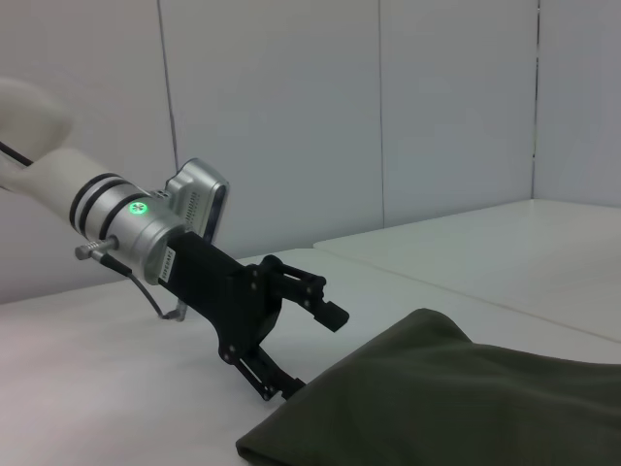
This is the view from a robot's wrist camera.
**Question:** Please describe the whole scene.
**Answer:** A robot arm with a black two-fingered gripper reaches in from the left over a white surface. A dark green piece of fabric lies in the lower right, close to the gripper. Plain pale panels stand in the background.

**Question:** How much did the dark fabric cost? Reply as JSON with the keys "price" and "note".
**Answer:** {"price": null, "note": "The photo does not show what the fabric cost."}

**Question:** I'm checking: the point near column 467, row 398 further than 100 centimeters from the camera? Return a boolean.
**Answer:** false

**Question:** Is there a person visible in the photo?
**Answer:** No, nobody is visible.

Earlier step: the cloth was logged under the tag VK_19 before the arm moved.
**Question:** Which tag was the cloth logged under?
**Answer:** VK_19

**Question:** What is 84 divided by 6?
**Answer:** 84 divided by 6 is 14.

